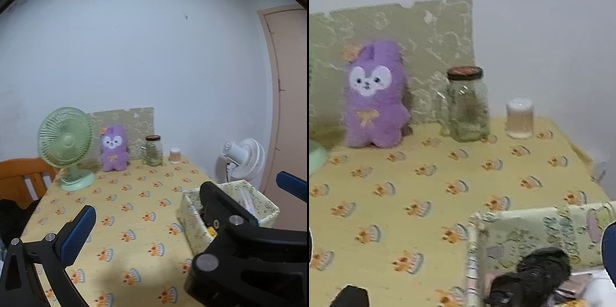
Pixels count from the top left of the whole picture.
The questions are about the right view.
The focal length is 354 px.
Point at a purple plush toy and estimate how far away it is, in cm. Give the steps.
Position in the image: (376, 95)
Opposite edges: (376, 40), (376, 146)
Size in pixels = 146 - 40 = 106 px
Real size ≈ 22.3 cm
Depth = focal length · real size / size in pixels = 354 · 22.3 / 106 = 74.5 cm
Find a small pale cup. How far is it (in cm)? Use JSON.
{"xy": [520, 118], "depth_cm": 69.4}
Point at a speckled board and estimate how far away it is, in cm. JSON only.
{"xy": [436, 32], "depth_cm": 74.5}
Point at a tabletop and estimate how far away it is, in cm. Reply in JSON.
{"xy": [367, 204], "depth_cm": 52.0}
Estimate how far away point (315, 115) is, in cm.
79.6
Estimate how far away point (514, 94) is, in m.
0.805
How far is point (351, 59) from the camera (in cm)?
72.1
